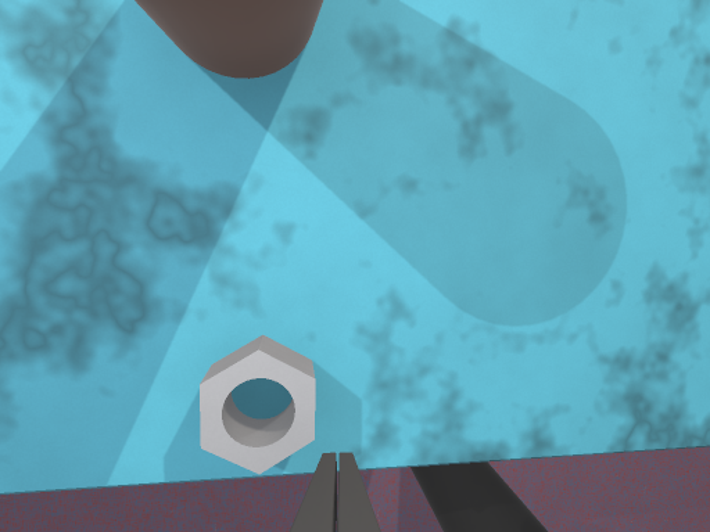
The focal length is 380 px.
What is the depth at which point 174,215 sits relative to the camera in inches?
5.49

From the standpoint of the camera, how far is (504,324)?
0.542 feet

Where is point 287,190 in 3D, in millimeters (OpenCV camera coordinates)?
(-26, -29, 145)

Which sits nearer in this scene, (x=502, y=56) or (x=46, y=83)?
(x=46, y=83)

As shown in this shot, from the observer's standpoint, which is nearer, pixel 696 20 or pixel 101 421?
pixel 101 421

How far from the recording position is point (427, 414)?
16.3 centimetres

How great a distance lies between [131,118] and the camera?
0.135 metres

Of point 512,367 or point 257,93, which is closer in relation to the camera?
point 257,93

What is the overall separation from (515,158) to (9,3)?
0.627 ft

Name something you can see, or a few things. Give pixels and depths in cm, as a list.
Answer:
- nut [250,432]: 13.9 cm

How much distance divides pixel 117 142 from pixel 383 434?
0.502ft

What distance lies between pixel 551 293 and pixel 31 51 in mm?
218

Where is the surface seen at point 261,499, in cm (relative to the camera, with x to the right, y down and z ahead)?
(-21.2, 53.0, 85.6)

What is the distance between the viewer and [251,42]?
0.107 m

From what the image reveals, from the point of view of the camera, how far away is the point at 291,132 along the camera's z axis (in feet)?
0.473

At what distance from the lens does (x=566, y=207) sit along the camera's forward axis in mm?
166

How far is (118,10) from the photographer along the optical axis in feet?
0.431

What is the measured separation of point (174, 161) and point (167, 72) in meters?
0.031
